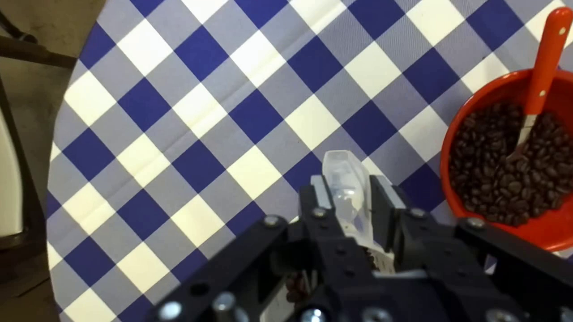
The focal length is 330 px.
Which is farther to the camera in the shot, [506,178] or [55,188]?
[55,188]

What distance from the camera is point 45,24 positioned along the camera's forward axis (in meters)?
1.071

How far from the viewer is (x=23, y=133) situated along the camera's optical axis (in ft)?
3.701

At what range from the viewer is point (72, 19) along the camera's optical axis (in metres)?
1.066

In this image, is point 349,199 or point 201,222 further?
point 201,222

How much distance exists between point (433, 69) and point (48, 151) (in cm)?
125.0

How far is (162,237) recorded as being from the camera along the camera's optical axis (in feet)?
1.168

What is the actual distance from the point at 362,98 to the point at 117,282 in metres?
0.332

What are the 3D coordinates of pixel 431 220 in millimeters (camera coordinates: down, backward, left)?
(23, -126, -56)

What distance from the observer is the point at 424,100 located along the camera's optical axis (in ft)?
1.093

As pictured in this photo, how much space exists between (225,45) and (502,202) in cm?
31.4

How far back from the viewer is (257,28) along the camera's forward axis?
33.4 centimetres

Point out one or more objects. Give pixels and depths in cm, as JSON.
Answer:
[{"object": "handle", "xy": [344, 178], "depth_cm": 17.4}, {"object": "red-handled spoon", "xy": [546, 58], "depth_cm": 25.8}]

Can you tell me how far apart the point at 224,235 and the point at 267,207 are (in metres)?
0.056

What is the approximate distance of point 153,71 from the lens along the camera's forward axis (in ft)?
1.122

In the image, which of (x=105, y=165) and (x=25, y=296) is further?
(x=25, y=296)

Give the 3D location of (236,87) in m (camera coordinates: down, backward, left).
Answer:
(-0.077, -0.340, 0.052)

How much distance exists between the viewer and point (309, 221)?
123 millimetres
